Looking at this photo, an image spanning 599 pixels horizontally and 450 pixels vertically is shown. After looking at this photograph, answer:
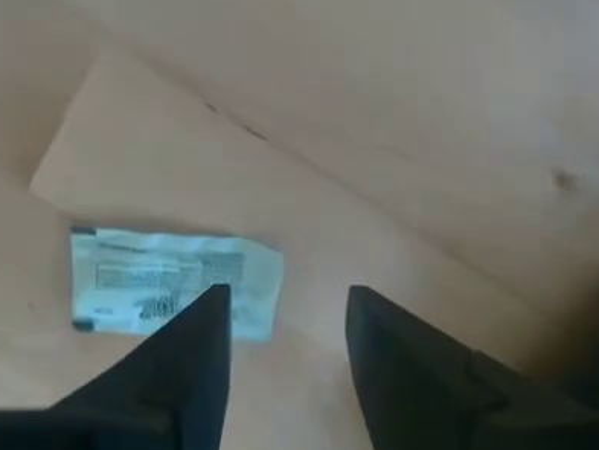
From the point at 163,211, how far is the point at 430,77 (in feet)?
0.26

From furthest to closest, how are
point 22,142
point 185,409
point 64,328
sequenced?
point 64,328, point 22,142, point 185,409

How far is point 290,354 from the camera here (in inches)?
6.21

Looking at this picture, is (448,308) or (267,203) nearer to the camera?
(267,203)

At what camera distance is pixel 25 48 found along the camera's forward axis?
114 millimetres

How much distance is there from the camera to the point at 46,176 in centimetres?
12.6

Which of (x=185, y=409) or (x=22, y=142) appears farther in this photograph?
(x=22, y=142)

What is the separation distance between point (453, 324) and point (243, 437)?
0.258ft

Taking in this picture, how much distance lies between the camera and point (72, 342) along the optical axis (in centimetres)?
14.5

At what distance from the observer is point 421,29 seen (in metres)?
0.13

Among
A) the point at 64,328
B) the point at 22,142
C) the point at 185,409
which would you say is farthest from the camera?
the point at 64,328

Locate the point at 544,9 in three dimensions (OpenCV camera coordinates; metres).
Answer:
(0.062, -0.054, 0.132)

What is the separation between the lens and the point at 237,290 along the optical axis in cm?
14.3

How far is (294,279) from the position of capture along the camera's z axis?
5.85 inches

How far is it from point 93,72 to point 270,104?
45 millimetres

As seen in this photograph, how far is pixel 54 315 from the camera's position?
5.54 inches

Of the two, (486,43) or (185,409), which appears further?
(486,43)

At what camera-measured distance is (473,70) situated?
134mm

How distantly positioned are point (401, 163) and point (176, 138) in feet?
0.20

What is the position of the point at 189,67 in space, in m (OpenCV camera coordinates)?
(-0.028, -0.040, 0.122)

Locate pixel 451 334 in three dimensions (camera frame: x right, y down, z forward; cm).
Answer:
(2.3, 1.6, 7.7)

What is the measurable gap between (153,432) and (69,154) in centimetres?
9.9

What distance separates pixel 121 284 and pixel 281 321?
0.161 ft
